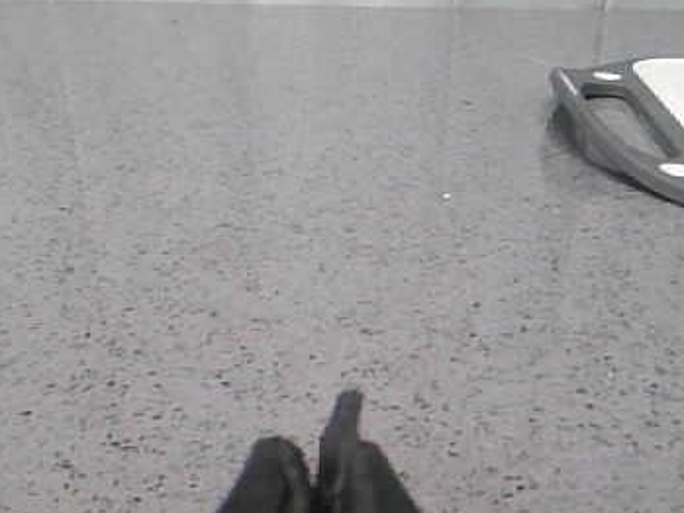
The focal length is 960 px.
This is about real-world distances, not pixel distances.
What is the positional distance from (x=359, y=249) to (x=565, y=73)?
0.188 meters

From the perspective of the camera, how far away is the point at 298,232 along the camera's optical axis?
14.26 inches

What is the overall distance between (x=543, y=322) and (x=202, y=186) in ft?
0.545

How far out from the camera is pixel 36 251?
0.345 m

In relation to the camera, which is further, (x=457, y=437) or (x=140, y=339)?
(x=140, y=339)

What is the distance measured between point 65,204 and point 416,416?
19.5 cm

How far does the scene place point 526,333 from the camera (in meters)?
0.296

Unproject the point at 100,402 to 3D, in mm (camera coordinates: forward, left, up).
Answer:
(260, 66, -40)

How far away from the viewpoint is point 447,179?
16.30 inches

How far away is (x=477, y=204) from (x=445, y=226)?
2.7 centimetres

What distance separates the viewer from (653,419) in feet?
0.839

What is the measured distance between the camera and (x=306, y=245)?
0.351 meters

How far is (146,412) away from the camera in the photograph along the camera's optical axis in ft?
0.837

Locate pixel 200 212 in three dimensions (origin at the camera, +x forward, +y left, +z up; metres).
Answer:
(0.378, 0.056, 0.017)

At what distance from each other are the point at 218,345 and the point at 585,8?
548 millimetres

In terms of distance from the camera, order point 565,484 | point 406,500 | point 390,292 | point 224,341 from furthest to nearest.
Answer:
point 390,292 > point 224,341 > point 565,484 > point 406,500

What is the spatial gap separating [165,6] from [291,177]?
37.2cm

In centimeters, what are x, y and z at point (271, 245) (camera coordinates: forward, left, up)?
(35.1, 2.6, 0.4)

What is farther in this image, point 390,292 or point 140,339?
point 390,292

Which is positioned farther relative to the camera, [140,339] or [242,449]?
[140,339]

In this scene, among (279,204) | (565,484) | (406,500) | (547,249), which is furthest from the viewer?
(279,204)

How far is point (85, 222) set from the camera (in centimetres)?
36.9

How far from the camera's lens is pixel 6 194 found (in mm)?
392
